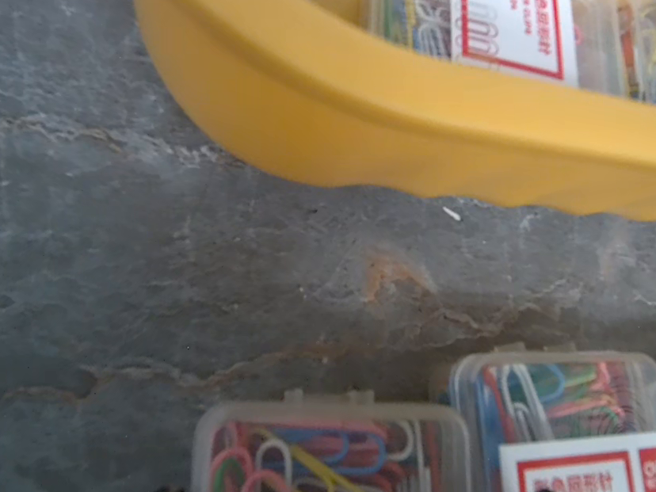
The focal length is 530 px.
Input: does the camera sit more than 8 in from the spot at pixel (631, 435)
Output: no
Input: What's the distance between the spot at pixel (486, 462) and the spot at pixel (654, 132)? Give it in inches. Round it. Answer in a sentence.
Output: Measured point to point, the spot at pixel (486, 462) and the spot at pixel (654, 132) are 3 in apart.
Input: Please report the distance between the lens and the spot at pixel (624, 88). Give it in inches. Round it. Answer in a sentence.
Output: The estimated depth of the spot at pixel (624, 88) from the camera is 5 in.
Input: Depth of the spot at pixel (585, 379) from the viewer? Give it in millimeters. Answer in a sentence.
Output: The distance from the camera to the spot at pixel (585, 379) is 117 mm.
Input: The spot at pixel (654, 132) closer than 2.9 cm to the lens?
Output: no
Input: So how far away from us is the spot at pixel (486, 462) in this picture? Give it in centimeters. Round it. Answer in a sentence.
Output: Looking through the camera, the spot at pixel (486, 462) is about 11 cm away.
